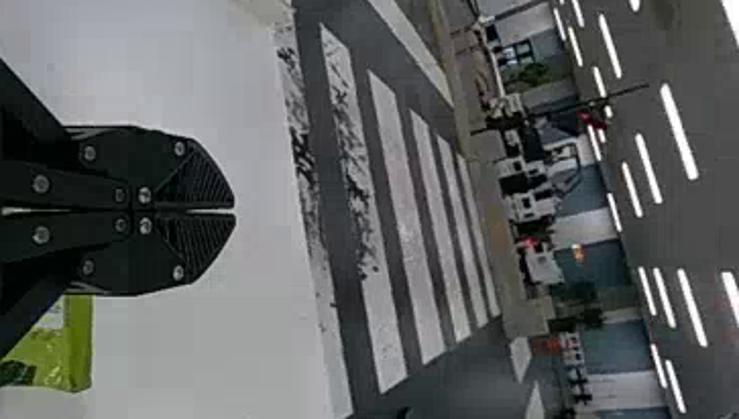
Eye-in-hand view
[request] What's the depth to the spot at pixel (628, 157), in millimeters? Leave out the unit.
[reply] 8933
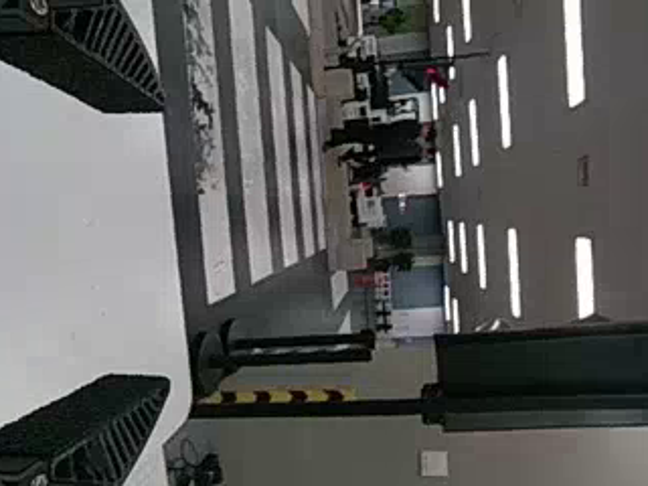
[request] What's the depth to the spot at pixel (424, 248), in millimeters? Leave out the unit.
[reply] 14651
